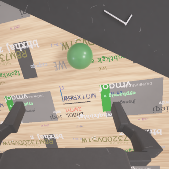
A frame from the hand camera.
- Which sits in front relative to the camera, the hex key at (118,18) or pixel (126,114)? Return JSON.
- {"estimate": "hex key at (118,18)"}
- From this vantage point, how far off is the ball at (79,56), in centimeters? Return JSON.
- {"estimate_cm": 18.2}
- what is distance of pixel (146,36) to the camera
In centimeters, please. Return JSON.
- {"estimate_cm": 20.6}
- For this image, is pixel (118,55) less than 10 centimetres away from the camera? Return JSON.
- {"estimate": false}
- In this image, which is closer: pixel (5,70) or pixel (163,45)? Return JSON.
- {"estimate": "pixel (163,45)"}
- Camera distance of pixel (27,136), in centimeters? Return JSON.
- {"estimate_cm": 30.0}
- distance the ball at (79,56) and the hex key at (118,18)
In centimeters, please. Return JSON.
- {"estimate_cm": 8.6}
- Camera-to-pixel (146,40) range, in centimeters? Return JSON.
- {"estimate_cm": 20.7}
